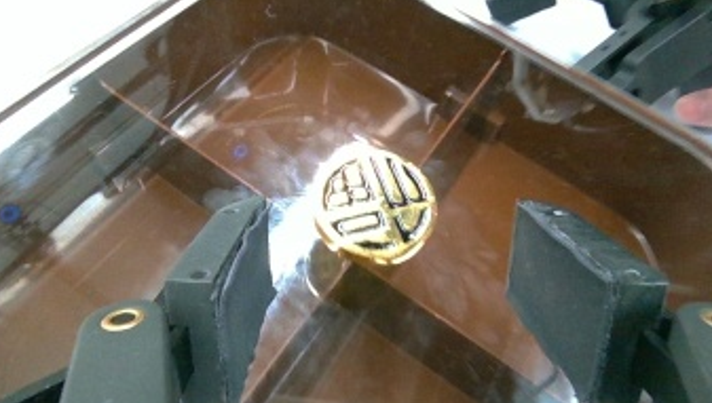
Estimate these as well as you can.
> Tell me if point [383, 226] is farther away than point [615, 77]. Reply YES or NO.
NO
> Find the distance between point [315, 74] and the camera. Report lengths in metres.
0.261
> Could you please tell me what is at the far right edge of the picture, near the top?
It appears to be the tip of a person's finger.
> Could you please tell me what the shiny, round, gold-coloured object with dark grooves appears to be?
It looks like a decorative metal knob with a raised pattern on its face.
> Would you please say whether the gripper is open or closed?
It is open.
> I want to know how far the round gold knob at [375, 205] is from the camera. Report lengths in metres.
0.123
